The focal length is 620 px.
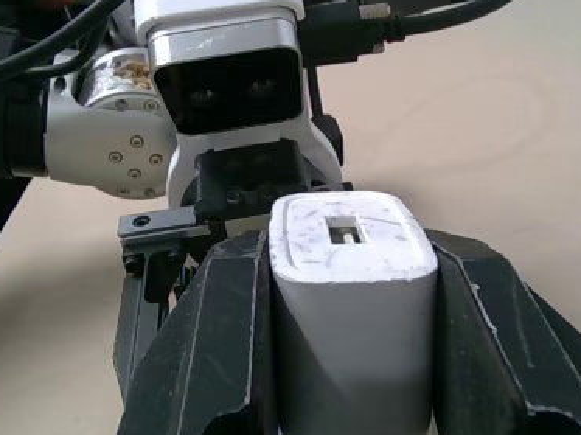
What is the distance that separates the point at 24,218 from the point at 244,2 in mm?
325

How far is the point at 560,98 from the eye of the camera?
1.362 feet

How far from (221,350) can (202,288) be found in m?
0.012

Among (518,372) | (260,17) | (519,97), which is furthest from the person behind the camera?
(519,97)

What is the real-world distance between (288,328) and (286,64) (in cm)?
10.8

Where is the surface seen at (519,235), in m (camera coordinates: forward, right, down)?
(0.278, 0.104, 0.008)

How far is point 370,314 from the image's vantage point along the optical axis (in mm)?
76

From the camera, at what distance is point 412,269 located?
77mm

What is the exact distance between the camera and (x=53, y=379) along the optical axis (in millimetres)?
263

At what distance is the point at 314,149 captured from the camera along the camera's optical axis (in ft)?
0.710

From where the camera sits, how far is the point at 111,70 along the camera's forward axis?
0.884 feet

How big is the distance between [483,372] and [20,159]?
0.251 metres

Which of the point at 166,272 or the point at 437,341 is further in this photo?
the point at 166,272

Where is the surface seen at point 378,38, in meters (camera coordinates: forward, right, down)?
(0.189, 0.027, -0.056)

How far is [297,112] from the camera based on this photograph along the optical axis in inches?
7.57

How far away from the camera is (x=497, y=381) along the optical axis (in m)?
0.063

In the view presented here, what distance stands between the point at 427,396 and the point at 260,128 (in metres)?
0.130

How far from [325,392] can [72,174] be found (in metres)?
0.226

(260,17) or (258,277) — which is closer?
(258,277)

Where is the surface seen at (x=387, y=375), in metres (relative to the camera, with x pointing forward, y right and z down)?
(0.079, 0.012, 0.020)

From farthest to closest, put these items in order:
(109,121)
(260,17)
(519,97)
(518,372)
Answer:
(519,97), (109,121), (260,17), (518,372)

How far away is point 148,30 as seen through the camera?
0.538ft
